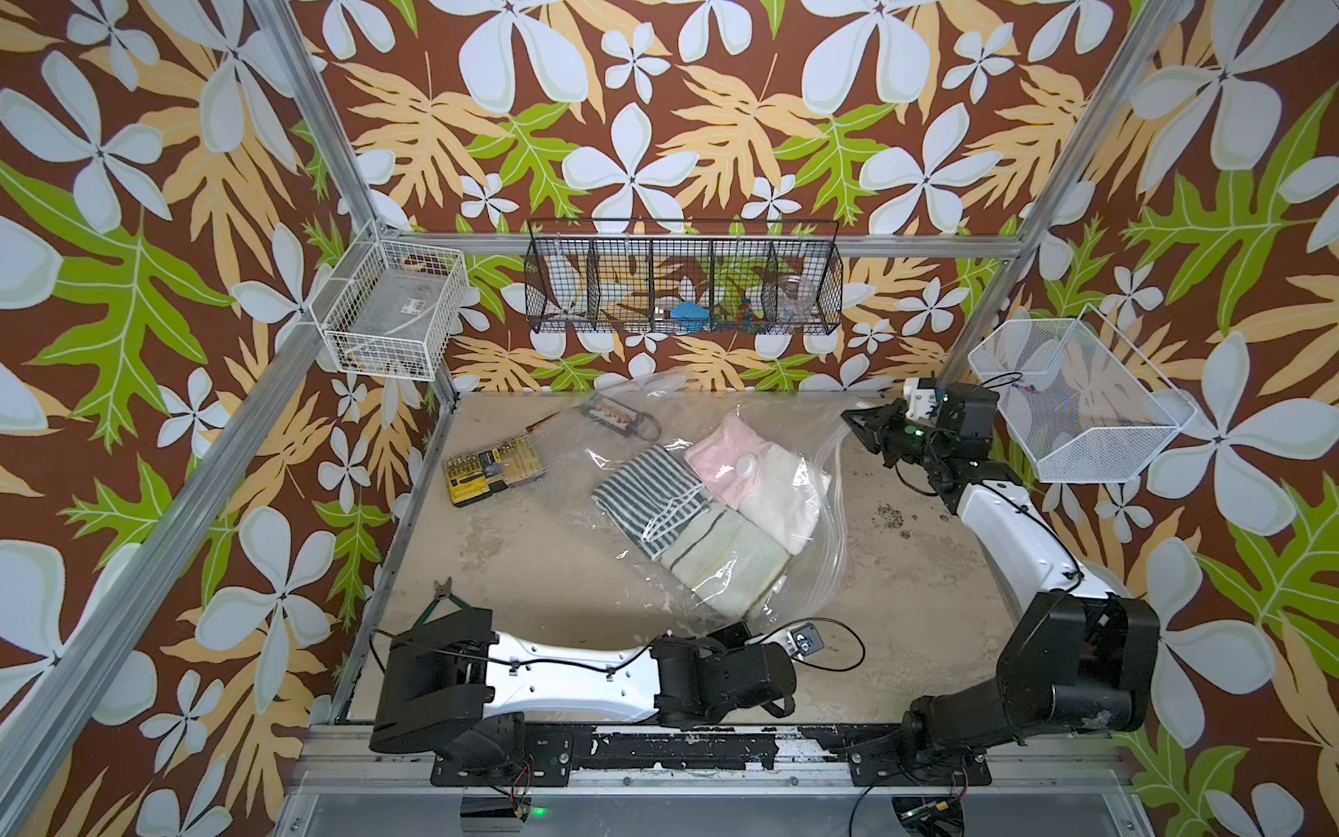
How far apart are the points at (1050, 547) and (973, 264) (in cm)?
71.1
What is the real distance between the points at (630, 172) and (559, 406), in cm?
53.4
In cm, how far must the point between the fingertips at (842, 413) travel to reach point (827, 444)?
6.4
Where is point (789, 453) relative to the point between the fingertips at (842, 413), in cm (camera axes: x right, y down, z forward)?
-7.0, 6.7, 7.6
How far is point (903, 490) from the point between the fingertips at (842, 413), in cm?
17.2
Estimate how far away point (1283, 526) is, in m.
0.550
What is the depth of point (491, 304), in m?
1.076
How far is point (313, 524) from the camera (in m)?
0.811
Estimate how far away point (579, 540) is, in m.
0.988
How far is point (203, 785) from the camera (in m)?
0.592
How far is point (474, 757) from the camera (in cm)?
60.4
